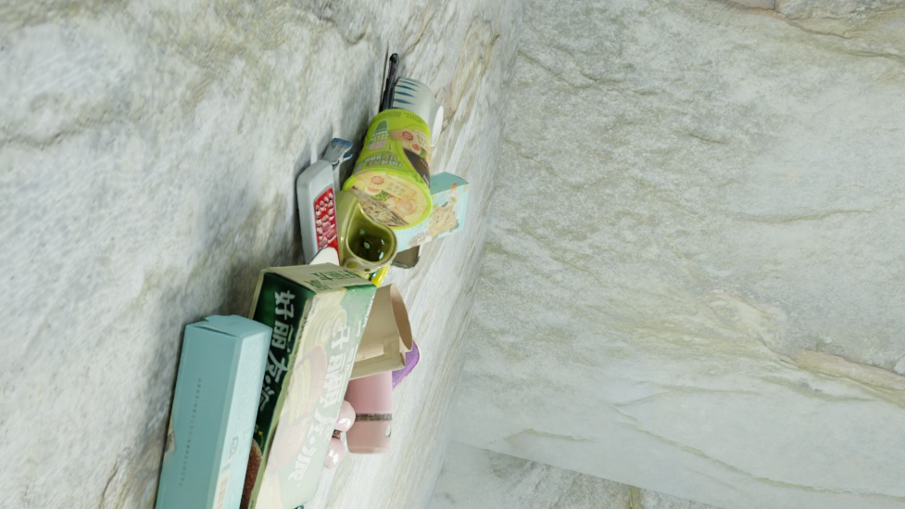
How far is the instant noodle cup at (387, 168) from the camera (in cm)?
106.1
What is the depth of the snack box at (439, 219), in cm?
117.3
